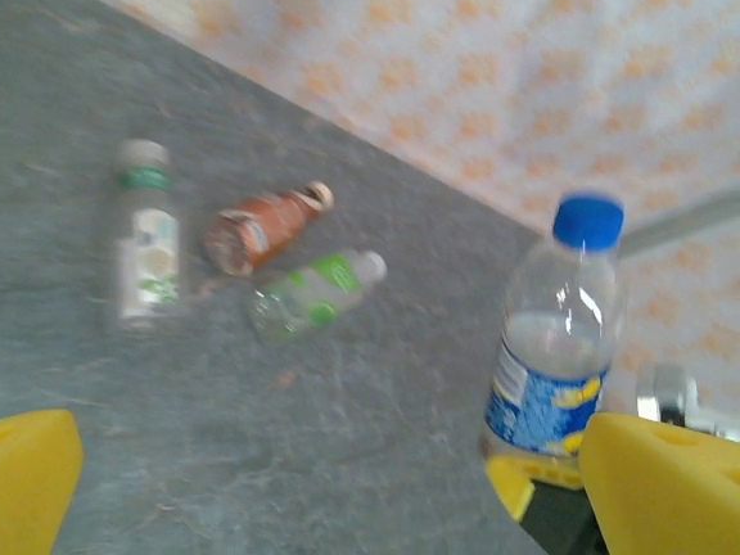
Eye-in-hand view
From the fingertips, the distance to the brown bottle comes to 14 inches.
